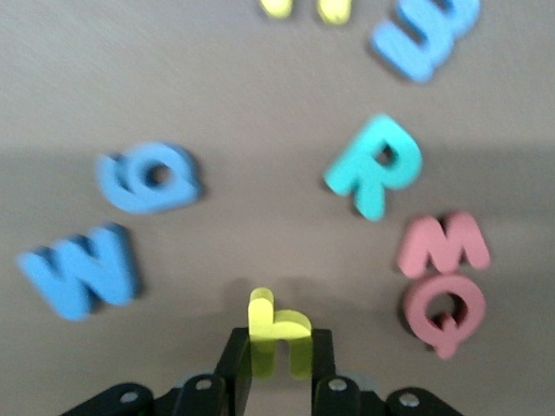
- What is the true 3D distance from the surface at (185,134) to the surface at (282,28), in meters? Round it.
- Roughly 0.05 meters.
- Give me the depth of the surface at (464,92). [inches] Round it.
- Roughly 6 inches.
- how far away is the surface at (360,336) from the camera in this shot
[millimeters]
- Roughly 180 millimeters.
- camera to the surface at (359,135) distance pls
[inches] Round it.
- Roughly 6 inches.
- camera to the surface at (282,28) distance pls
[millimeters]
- Roughly 150 millimeters.
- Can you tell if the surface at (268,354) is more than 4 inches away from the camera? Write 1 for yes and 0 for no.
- 1
